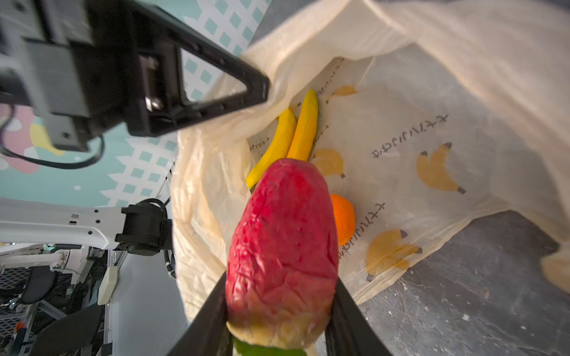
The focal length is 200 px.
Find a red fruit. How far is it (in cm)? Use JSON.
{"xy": [283, 250], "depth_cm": 7.3}
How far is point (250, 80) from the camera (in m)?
0.133
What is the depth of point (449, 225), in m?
0.190
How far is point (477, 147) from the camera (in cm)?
19.1
